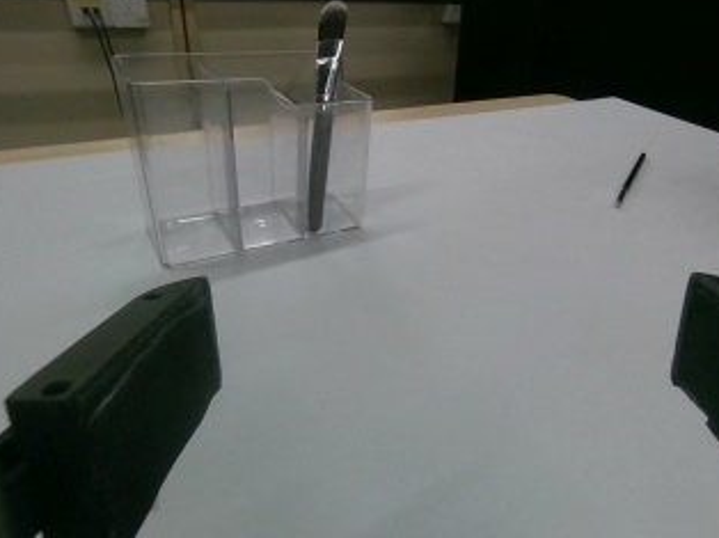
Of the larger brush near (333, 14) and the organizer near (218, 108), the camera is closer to the organizer.
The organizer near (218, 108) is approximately 5.0 inches in width.
